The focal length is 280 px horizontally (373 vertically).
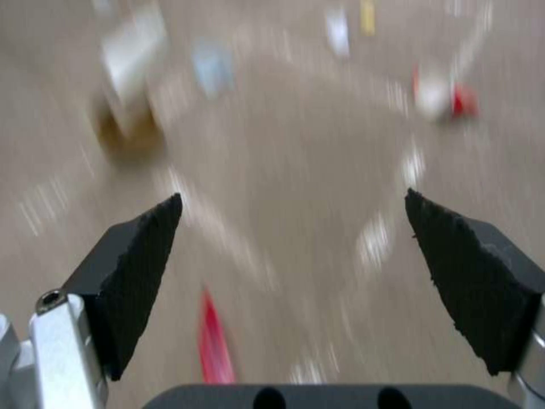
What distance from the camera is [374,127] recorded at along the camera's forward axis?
733 mm

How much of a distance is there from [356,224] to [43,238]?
0.667m

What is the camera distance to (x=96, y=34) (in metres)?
1.116

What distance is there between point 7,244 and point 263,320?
0.567 metres

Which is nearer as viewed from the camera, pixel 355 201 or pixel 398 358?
pixel 398 358

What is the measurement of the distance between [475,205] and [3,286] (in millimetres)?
961

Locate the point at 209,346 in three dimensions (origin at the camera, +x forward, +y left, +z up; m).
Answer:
(0.452, 0.106, -0.177)

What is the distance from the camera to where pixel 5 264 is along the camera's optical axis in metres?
0.556

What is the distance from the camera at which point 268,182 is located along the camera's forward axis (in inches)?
25.34

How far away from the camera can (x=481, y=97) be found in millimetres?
783

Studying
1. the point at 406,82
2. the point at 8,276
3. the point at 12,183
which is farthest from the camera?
the point at 406,82

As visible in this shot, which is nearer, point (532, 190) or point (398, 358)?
point (398, 358)

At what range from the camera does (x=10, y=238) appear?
590 millimetres

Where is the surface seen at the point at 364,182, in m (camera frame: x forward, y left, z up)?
(0.630, -0.208, 0.037)

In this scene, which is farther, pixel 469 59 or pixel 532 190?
pixel 469 59

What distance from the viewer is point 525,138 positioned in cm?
68.8

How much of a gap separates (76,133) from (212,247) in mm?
532

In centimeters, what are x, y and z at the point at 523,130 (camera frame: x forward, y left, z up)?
(70.4, -64.1, 14.1)

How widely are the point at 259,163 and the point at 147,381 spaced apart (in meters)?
0.411

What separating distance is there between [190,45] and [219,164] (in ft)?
1.783

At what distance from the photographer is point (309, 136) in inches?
28.56

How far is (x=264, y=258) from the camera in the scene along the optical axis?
537mm

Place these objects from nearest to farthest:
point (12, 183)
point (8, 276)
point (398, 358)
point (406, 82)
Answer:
point (398, 358) < point (8, 276) < point (12, 183) < point (406, 82)
